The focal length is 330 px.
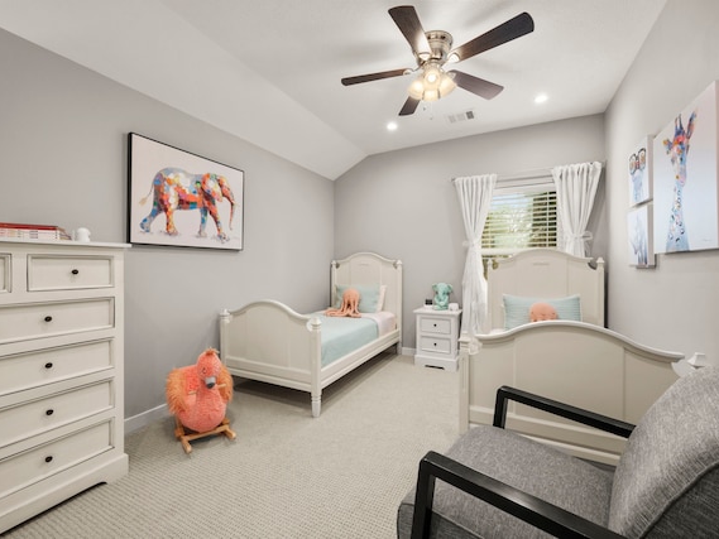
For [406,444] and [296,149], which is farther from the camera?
[296,149]

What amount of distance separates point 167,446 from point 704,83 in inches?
138

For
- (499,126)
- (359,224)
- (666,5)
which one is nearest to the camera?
(666,5)

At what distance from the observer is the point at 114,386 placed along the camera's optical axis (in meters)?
1.84

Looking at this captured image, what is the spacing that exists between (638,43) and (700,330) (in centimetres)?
204

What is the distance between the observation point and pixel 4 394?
143cm

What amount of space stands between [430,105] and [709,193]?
93.5 inches

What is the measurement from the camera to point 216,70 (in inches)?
99.9

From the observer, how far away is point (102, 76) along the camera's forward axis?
218 centimetres

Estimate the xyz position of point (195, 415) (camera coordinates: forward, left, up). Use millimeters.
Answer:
(2127, 1062, -945)

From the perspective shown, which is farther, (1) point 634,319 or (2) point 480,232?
(2) point 480,232

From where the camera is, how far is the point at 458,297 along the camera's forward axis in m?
4.10

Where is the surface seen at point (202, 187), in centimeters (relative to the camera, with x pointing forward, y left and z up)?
(283, 135, 70)

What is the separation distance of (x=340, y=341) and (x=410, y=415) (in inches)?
32.4

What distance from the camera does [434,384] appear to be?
3341 millimetres

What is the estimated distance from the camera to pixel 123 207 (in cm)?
231

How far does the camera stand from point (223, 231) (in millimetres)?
3042

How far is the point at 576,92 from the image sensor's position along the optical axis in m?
3.06

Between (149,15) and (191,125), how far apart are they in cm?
86

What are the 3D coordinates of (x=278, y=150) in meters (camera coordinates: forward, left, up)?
(3.71, 0.91, 1.32)

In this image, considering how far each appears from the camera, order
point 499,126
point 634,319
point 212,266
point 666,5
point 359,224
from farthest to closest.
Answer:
point 359,224 > point 499,126 > point 212,266 > point 634,319 > point 666,5

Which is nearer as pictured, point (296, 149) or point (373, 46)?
point (373, 46)

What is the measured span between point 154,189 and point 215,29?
118 centimetres
